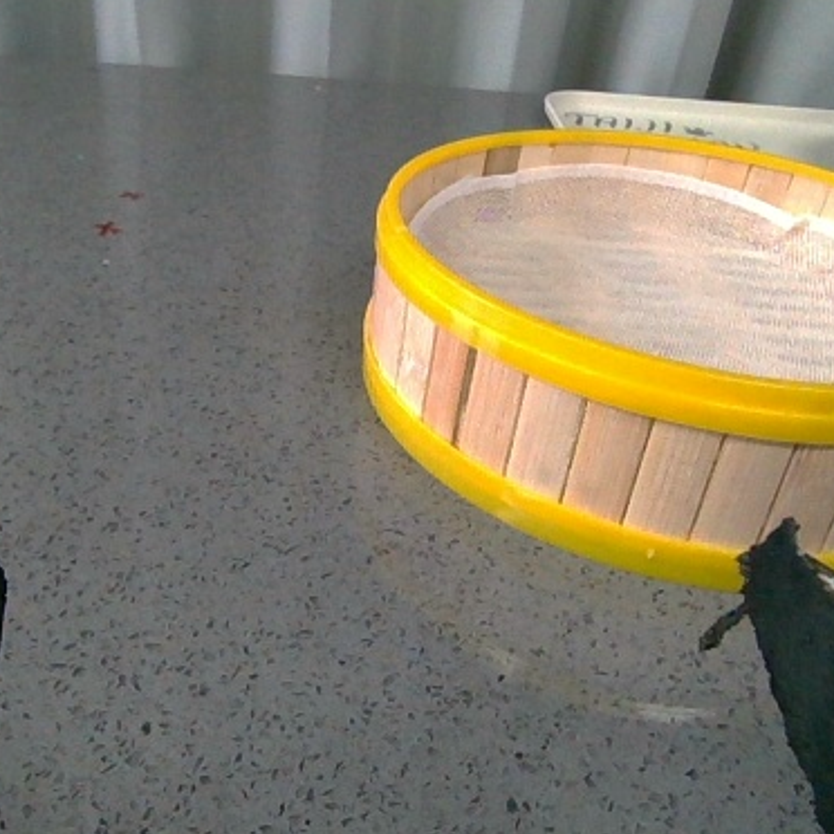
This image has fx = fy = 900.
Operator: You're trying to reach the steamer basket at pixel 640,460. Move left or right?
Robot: For the steamer basket at pixel 640,460, it's right.
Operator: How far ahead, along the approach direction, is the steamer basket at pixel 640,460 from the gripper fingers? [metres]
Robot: Approximately 0.119 metres.
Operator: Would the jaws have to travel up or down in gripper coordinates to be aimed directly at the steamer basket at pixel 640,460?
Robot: Go down.
